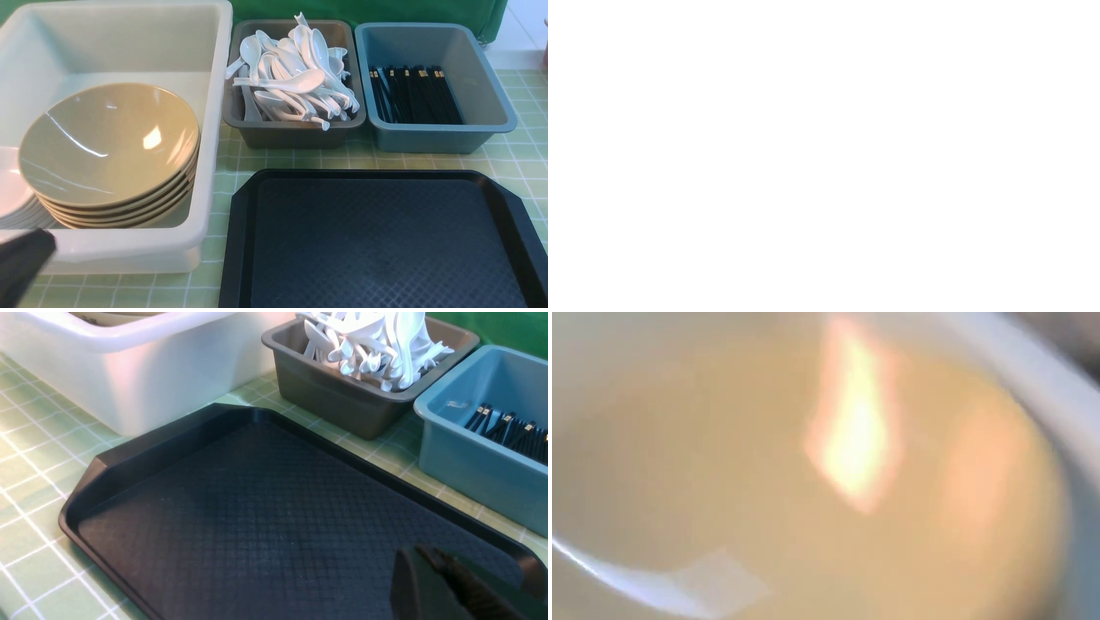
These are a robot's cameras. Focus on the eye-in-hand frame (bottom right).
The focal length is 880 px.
How far does the bowls seen at column 729, row 545 lie from the point of view of this shot? (Unit: m) Leave out the unit.
Answer:
0.390
Is pixel column 1027, row 453 less than 0.4 metres from the camera? Answer yes or no.
Answer:
yes
In this picture, how far from the camera is pixel column 983, row 317? (Unit: m) Leave out the unit.
Answer:
0.366
Estimate how far pixel column 916, row 401 lies from the bowls seen at column 729, row 545 in the physical scene. (Unit: m) Leave out the unit.
Answer:
0.101
Find the distance between pixel column 916, row 401 and the camera. (Unit: m) Leave out the unit.
Answer:
0.372
i need the depth for pixel column 968, row 335
(Unit: m) Leave out the unit.
Answer:
0.373
How far away from the viewer does pixel column 753, row 499 sit? (Unit: m) Leave out the unit.
Answer:
0.399
Please report the distance between the lens and pixel column 698, row 410. (Unit: m) Leave out the unit.
Answer:
0.404
